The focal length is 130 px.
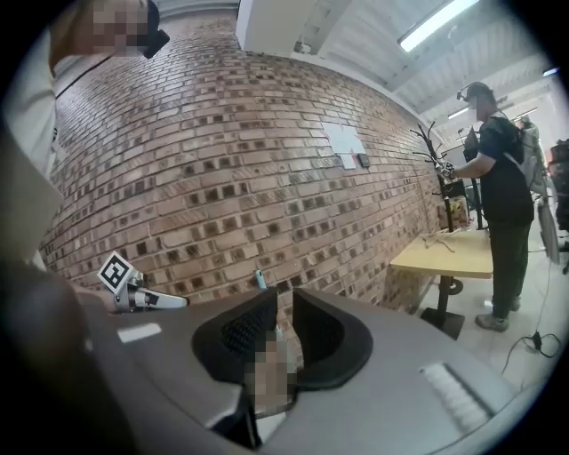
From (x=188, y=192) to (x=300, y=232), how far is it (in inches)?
18.45

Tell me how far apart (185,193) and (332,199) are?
2.098ft

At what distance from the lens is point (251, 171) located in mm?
518

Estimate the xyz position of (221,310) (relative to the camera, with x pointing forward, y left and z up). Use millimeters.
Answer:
(65, 36, -51)

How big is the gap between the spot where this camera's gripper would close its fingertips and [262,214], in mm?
427

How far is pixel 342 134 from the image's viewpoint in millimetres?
706

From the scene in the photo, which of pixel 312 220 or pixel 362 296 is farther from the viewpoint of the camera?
pixel 362 296

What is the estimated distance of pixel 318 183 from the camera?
61.1 centimetres

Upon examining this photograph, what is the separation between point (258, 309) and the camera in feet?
0.261

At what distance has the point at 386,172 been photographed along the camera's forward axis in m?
0.813

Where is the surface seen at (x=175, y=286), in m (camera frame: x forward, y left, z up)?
(0.391, 0.406, -0.237)

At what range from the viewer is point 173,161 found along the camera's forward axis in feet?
1.387

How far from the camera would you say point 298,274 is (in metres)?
0.541

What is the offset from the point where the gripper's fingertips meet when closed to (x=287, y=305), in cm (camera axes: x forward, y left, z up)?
(40.7, -1.9, -29.4)

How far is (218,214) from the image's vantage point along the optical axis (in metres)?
0.466

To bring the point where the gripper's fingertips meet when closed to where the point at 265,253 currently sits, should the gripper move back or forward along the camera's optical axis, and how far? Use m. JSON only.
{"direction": "forward", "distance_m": 0.402}

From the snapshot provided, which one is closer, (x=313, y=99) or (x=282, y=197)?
(x=282, y=197)

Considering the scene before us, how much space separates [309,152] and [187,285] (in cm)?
78.5

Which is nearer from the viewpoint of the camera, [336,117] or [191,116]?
[191,116]

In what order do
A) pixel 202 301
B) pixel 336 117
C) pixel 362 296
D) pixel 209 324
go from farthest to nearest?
pixel 336 117 > pixel 362 296 > pixel 202 301 > pixel 209 324

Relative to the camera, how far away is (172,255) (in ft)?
1.311

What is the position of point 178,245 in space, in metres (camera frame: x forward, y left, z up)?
(0.411, 0.388, -0.083)

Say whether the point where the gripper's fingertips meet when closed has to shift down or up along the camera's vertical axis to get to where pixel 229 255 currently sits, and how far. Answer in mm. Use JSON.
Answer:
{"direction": "down", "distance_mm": 67}

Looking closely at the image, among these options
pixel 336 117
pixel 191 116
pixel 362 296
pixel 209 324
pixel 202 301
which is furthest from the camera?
pixel 336 117

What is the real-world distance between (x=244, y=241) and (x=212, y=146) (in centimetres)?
41.6

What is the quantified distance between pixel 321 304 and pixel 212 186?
530 millimetres

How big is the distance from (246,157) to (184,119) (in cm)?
37.3
